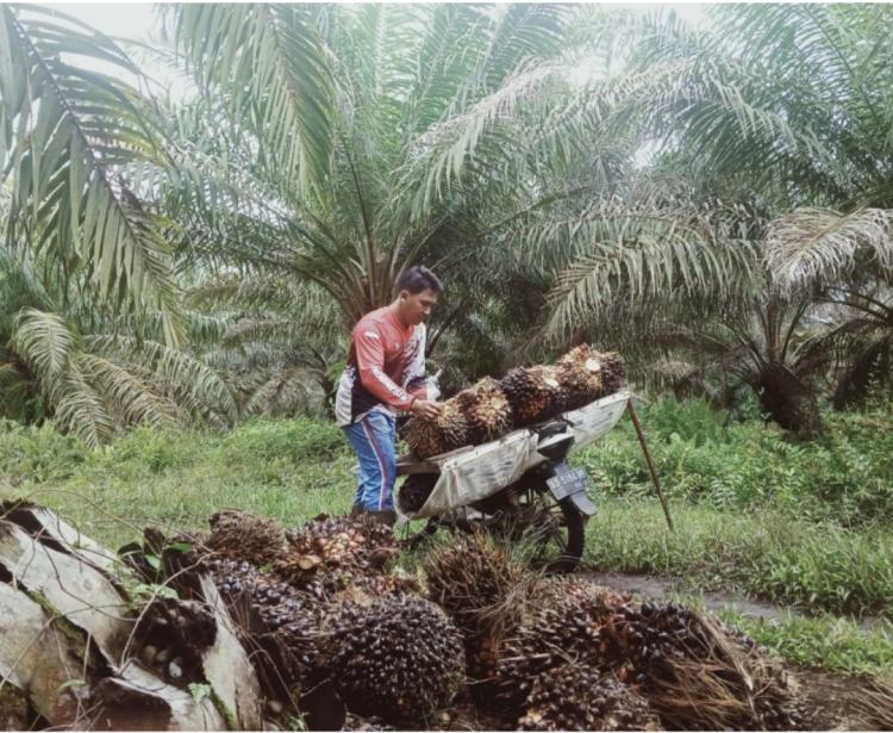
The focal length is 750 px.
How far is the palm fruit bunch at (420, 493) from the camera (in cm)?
388.3
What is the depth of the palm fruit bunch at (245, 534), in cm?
294.3
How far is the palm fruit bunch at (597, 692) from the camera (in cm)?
199.8
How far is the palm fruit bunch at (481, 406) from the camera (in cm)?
379.9
